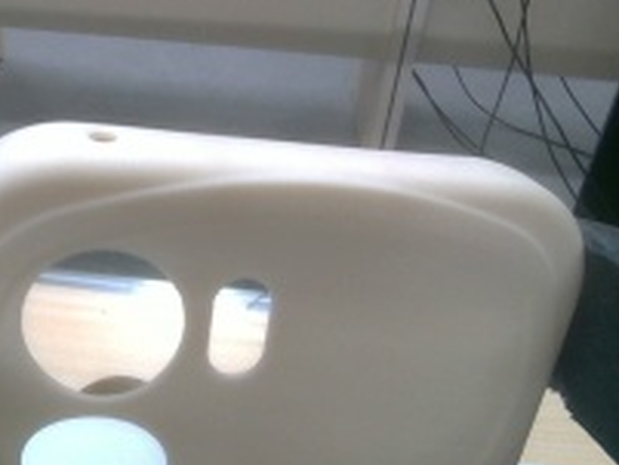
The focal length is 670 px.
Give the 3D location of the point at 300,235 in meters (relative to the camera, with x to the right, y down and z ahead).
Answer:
(-0.001, 0.000, 0.078)

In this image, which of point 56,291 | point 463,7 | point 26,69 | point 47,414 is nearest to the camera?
point 47,414

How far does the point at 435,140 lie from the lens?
184.6 centimetres

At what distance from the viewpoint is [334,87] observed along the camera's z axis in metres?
2.136

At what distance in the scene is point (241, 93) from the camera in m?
2.022

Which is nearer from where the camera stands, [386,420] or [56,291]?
[386,420]

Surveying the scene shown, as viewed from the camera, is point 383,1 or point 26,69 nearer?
point 383,1

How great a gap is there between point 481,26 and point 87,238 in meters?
1.478

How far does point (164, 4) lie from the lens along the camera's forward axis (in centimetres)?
141.9

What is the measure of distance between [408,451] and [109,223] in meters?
0.050

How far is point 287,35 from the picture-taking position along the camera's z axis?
148.9cm

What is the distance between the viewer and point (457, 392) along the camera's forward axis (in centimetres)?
9.0

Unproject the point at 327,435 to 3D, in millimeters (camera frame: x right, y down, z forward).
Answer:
(2, 26, 89)

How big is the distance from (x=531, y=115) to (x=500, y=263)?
1850 mm

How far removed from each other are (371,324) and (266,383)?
0.59 inches

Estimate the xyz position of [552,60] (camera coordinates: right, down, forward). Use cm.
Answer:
(49.6, -36.0, 146.8)

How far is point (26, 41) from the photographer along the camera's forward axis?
6.995 feet

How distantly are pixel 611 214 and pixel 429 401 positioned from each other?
136.7 cm

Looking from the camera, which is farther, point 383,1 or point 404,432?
point 383,1

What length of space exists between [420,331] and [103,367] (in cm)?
26.3

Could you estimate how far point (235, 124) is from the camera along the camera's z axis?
1.867 meters

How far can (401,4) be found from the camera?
1.433m

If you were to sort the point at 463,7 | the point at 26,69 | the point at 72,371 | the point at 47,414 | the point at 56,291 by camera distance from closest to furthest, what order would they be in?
the point at 47,414 → the point at 72,371 → the point at 56,291 → the point at 463,7 → the point at 26,69
